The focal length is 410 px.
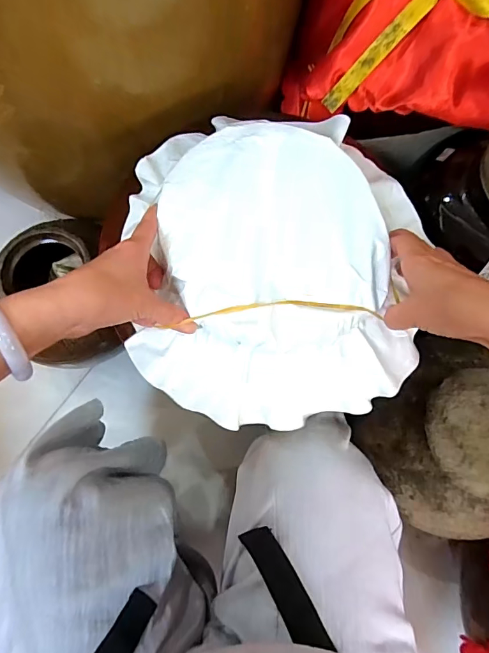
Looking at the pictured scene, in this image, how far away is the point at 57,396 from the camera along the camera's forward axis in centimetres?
74.2

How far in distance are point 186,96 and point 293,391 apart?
323 millimetres

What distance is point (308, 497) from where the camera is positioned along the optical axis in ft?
1.24

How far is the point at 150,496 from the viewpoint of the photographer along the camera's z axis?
44.4 centimetres

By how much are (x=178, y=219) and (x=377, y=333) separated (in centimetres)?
20.4

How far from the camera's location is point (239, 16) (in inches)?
15.64

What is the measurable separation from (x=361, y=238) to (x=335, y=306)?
0.07 metres

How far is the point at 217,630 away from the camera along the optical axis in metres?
0.43

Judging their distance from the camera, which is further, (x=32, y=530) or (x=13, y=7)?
(x=32, y=530)

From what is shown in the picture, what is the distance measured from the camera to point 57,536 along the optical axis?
0.36 metres

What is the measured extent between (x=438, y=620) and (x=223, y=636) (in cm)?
44.9

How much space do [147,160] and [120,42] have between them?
0.10 m

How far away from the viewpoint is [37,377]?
729 mm

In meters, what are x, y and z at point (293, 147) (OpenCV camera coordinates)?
(0.044, -0.162, 0.372)

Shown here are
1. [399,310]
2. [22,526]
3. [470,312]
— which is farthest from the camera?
[22,526]

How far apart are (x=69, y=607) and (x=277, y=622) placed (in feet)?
0.62

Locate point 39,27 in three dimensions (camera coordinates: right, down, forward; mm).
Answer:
(-157, -230, 316)

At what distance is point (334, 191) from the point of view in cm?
36.5

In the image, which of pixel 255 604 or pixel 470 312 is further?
pixel 255 604

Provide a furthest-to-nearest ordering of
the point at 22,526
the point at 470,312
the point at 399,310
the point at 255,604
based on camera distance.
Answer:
the point at 255,604 → the point at 22,526 → the point at 399,310 → the point at 470,312

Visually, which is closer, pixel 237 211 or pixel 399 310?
pixel 399 310

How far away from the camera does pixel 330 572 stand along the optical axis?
0.37m

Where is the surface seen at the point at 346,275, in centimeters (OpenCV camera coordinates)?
(8.7, -4.4, 35.0)
